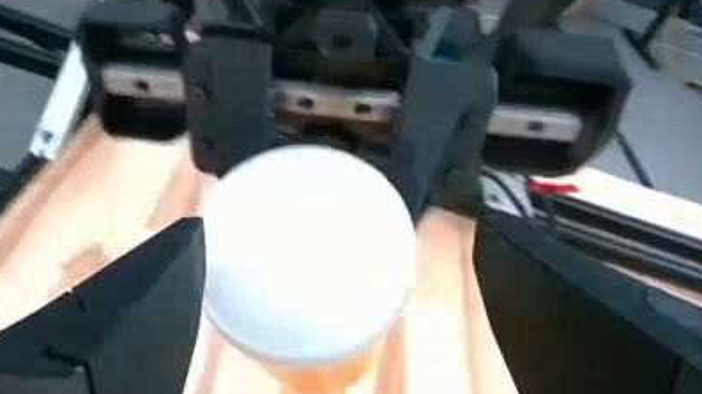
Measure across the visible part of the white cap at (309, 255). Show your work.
Actual size: about 4.2 cm
Edges: (309, 145), (309, 364)
Apparent size = 364 - 145 = 219 px
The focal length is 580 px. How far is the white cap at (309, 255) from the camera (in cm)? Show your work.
Depth = focal length * actual size / apparent size = 580 * 4.2 / 219 = 11.1 cm
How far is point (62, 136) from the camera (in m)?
0.491
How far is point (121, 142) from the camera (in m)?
0.524
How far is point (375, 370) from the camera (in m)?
0.408
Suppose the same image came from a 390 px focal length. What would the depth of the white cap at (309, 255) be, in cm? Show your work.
Depth = focal length * actual size / apparent size = 390 * 4.2 / 219 = 7.5 cm
